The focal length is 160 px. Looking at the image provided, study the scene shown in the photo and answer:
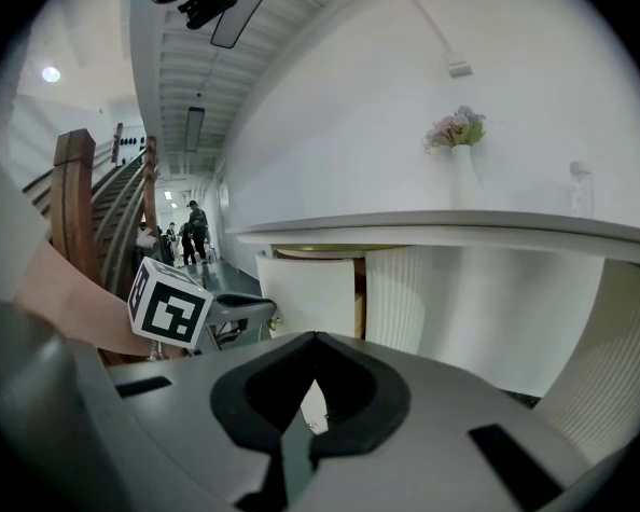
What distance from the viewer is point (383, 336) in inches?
10.61

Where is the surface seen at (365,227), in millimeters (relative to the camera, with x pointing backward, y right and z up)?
(-135, 39, 24)

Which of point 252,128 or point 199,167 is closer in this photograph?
point 252,128

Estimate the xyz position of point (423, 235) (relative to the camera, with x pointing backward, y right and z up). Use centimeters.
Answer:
(-11.4, 8.1, 1.6)

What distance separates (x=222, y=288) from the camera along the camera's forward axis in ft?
6.623

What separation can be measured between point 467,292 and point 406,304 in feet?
1.278

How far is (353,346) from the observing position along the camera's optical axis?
8.8 cm

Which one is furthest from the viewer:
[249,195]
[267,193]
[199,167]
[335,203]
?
[199,167]

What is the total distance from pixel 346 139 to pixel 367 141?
0.449 ft

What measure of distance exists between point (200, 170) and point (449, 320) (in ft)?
17.278

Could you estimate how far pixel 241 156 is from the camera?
72.84 inches

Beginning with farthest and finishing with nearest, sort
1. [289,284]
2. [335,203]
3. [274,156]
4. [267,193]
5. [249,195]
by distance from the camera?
1. [249,195]
2. [267,193]
3. [274,156]
4. [335,203]
5. [289,284]

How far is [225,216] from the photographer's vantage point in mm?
2853

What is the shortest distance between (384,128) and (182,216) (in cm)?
510.8

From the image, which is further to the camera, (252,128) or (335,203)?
(252,128)

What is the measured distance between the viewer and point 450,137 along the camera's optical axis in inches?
13.05

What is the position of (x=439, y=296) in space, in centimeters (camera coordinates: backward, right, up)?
(-51.7, 44.1, -15.3)

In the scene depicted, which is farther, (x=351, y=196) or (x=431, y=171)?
(x=351, y=196)

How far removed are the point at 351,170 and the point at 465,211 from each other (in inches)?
30.65

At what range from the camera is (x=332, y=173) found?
840mm

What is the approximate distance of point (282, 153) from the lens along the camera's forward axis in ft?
3.798

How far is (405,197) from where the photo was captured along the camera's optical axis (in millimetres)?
586

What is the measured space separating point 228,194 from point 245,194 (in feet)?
2.903
